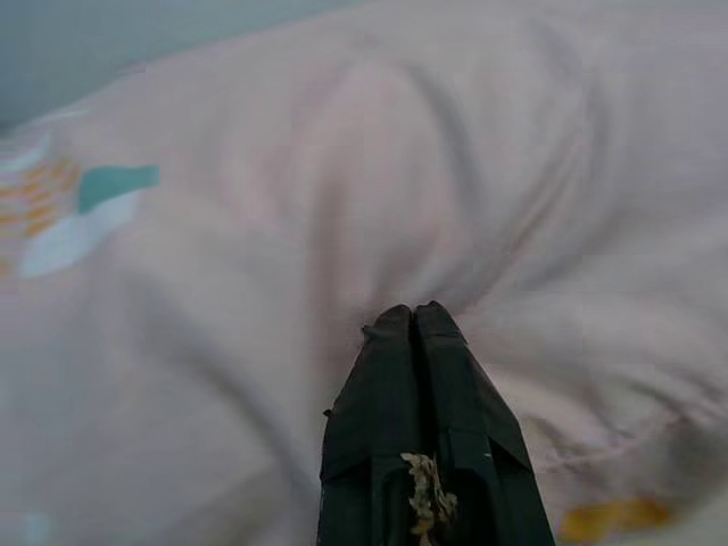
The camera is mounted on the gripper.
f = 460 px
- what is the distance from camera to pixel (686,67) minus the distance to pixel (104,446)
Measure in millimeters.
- Roughly 28 mm.
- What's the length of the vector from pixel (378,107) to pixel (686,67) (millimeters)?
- Roughly 80 mm.
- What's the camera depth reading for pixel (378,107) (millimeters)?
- Roughly 121 mm.
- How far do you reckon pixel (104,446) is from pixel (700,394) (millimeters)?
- Roughly 119 mm.
